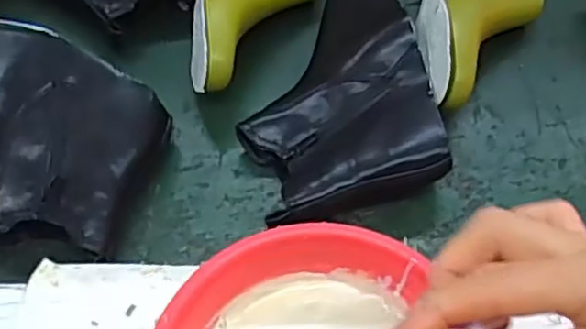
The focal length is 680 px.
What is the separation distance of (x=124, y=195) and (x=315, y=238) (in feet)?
0.61

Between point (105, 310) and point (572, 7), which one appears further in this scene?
point (572, 7)

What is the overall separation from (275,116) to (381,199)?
0.11 metres

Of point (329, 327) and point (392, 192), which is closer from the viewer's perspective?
point (329, 327)

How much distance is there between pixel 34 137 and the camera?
536 mm

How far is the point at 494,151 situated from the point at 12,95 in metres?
0.40

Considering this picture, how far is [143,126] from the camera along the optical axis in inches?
21.40

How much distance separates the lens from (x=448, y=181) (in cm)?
56.4

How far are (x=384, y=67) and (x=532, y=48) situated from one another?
0.18 metres

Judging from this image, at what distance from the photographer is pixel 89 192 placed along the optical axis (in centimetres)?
51.9

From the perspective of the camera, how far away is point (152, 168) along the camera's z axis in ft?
1.83

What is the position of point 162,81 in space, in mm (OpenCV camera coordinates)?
(-119, -76, 632)

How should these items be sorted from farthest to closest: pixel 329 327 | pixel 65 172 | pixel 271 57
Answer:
pixel 271 57 → pixel 65 172 → pixel 329 327

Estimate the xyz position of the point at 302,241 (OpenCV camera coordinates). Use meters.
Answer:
(0.006, 0.047, 0.415)

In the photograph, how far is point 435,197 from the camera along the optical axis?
1.823 ft

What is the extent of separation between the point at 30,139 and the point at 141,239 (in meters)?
0.11

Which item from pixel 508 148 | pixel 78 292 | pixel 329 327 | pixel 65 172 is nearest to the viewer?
pixel 329 327

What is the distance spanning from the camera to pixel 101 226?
0.51 meters

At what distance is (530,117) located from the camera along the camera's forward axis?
603mm

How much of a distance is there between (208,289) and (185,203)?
16.8cm

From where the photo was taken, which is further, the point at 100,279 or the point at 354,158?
the point at 354,158

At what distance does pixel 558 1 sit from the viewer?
69.3cm

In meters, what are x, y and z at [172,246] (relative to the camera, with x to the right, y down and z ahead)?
(-0.093, 0.063, 0.534)
